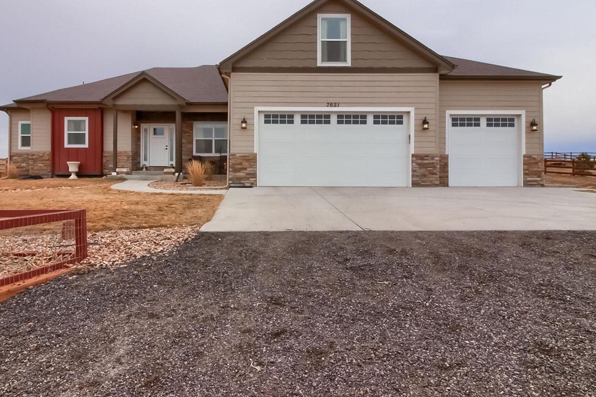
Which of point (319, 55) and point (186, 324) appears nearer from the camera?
point (186, 324)

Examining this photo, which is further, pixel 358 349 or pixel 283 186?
pixel 283 186

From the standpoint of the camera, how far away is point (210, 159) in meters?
15.0

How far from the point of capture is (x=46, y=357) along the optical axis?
2.11 metres

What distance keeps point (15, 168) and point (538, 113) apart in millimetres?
20770

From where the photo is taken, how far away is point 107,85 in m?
15.6

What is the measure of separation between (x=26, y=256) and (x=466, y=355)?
4.78 meters

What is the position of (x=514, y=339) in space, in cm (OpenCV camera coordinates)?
(150, 99, 267)

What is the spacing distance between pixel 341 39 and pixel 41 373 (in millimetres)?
11590

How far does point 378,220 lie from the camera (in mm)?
6565

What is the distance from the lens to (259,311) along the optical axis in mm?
2911

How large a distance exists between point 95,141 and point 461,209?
1442 centimetres

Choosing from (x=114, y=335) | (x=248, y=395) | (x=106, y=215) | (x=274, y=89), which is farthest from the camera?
(x=274, y=89)

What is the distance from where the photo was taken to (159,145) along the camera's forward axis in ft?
50.1

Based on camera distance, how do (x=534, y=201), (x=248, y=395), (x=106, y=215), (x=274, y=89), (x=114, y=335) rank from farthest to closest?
(x=274, y=89) > (x=534, y=201) > (x=106, y=215) > (x=114, y=335) > (x=248, y=395)

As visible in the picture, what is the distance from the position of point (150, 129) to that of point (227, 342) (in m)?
15.0

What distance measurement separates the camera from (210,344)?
2375 mm

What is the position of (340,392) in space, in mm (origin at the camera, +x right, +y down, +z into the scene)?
(217, 1067, 1986)

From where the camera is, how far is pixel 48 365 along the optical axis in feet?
6.69

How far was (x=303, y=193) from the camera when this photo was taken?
31.9 ft

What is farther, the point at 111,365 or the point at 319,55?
the point at 319,55

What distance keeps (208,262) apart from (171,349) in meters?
1.84

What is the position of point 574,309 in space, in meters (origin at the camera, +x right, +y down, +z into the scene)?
(2.26, 0.91, 3.18)
